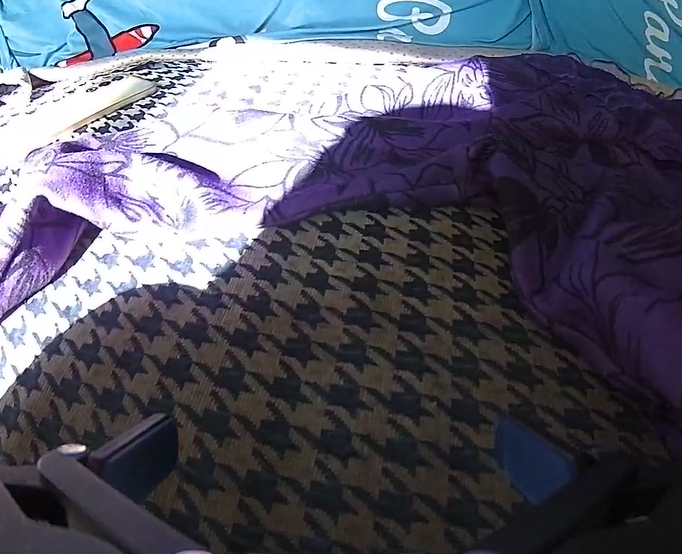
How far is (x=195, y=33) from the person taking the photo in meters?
0.489

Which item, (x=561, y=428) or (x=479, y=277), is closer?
(x=561, y=428)

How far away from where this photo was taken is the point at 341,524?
0.502 ft

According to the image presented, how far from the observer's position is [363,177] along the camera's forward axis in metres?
0.271

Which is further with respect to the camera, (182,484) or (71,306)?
(71,306)

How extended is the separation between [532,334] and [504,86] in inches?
9.82

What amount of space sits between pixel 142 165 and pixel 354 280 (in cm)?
13.6

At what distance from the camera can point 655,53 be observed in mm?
427

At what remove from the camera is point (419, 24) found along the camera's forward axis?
46.4cm

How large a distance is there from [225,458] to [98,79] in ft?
1.475

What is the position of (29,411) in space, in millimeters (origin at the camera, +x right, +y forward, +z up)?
(-138, 179, -58)

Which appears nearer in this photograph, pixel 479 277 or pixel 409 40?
pixel 479 277

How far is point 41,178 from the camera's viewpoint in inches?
8.37

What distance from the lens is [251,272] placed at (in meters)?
0.245

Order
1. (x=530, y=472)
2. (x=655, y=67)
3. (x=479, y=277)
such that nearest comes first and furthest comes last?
1. (x=530, y=472)
2. (x=479, y=277)
3. (x=655, y=67)

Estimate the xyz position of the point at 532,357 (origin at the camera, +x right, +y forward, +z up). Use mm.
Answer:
(85, 204, -35)

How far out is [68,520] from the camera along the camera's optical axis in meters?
0.072

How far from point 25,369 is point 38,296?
0.169ft

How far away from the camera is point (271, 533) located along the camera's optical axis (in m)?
0.151

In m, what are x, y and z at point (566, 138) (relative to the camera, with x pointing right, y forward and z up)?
(0.163, 0.318, 0.102)

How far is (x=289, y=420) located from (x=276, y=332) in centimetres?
4.6

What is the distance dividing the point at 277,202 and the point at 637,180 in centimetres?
24.1

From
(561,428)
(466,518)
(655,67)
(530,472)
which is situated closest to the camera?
(530,472)
